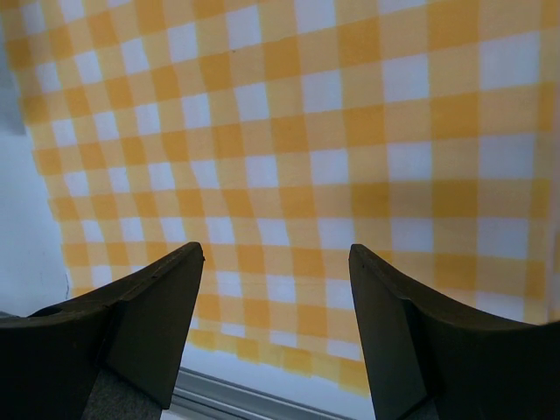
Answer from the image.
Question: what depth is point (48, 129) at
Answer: 34.2 centimeters

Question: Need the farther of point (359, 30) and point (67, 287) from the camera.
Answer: point (67, 287)

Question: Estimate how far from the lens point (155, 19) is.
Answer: 26.2 centimeters

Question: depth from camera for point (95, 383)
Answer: 6.9 centimeters

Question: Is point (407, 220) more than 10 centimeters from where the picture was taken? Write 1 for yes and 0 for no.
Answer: 1

